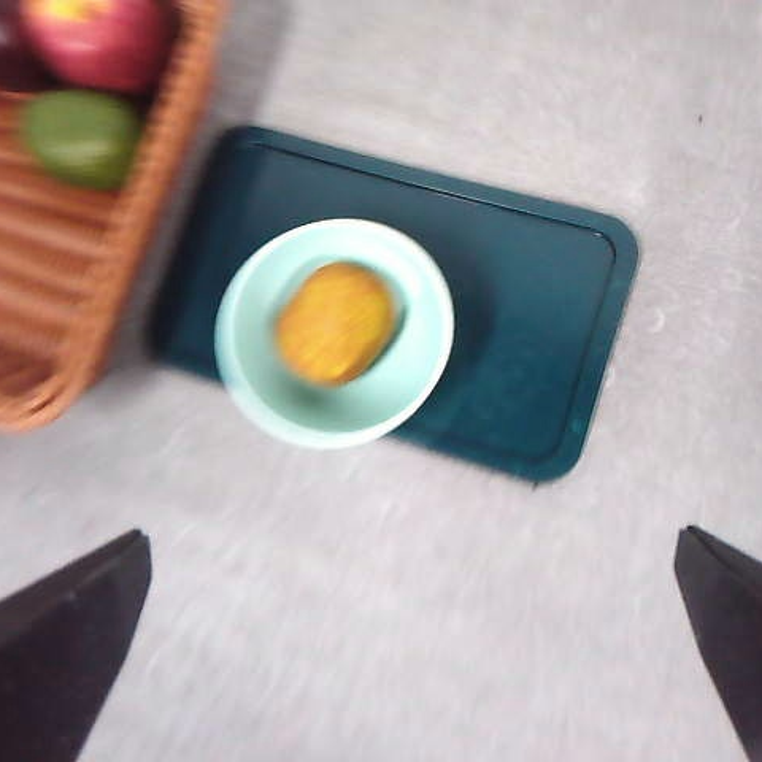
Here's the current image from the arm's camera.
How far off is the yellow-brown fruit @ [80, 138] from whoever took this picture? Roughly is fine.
40 cm from the camera.
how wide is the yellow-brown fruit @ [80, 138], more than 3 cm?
Yes
